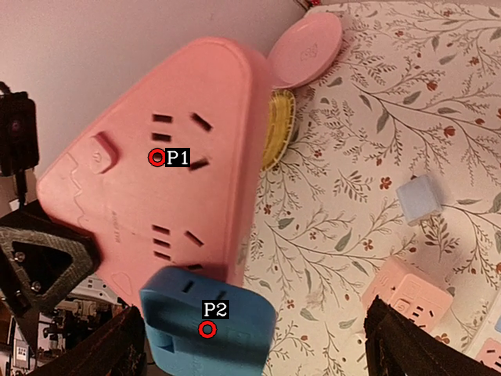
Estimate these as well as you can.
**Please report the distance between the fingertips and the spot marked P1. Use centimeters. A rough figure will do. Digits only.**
7

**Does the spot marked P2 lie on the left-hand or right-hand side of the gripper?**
left

